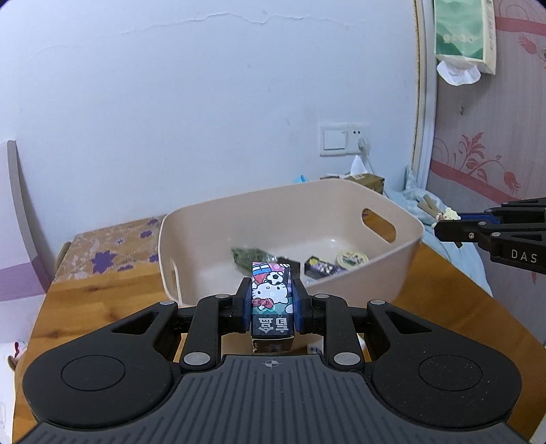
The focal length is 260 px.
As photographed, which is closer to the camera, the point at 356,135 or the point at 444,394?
the point at 444,394

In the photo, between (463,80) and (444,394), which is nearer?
(444,394)

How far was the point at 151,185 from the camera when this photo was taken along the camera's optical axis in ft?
1.775

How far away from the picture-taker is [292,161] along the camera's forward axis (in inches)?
25.16

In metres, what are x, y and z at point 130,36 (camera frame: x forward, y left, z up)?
(0.365, 0.301, 0.396)

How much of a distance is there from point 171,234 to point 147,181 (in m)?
0.289

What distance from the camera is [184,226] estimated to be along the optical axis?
0.341m

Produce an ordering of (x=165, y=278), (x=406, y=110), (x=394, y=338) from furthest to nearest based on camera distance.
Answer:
(x=406, y=110), (x=165, y=278), (x=394, y=338)

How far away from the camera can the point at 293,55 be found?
0.510 metres

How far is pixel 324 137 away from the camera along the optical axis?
2.082 ft

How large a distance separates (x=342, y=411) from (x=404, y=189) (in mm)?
932

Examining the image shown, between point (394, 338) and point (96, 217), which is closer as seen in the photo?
point (394, 338)

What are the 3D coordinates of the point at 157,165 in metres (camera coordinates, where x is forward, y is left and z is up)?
(0.527, 0.260, 0.132)

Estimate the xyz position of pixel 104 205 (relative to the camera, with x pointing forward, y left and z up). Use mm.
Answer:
(514, 403, 45)

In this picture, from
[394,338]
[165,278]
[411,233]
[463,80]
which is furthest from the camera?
[463,80]

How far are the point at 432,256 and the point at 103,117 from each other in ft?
2.362

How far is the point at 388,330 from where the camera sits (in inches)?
2.79

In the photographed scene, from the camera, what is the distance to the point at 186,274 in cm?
34.6

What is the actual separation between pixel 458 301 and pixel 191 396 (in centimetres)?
40.0

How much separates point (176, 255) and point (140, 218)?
318 millimetres

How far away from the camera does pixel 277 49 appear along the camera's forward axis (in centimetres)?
49.0

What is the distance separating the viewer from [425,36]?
546 mm

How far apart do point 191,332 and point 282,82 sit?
59.2 centimetres
